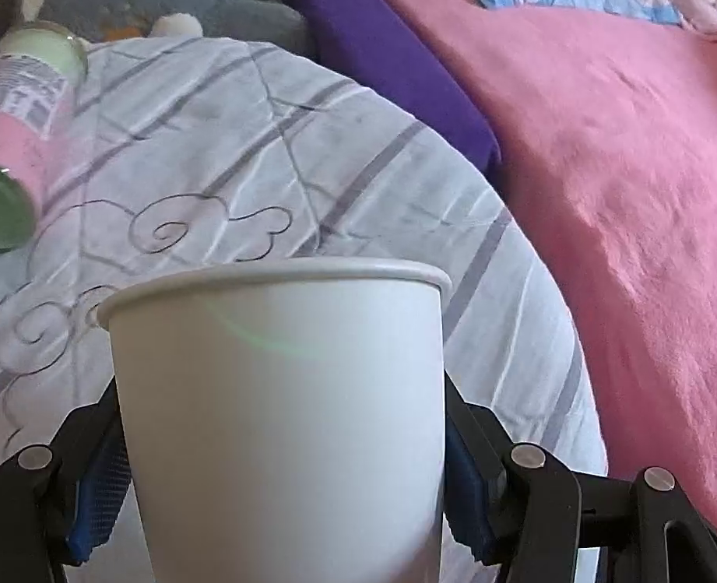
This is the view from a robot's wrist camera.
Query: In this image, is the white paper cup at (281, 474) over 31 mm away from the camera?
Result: yes
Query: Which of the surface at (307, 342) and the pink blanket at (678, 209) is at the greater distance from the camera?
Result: the pink blanket at (678, 209)
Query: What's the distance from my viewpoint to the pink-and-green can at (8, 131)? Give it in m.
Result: It's roughly 0.164 m from the lens.
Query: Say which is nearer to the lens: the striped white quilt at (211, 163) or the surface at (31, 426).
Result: The surface at (31, 426) is the nearer one.
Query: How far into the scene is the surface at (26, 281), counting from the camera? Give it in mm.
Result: 182 mm or so.
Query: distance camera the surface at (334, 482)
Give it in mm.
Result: 67 mm or so.
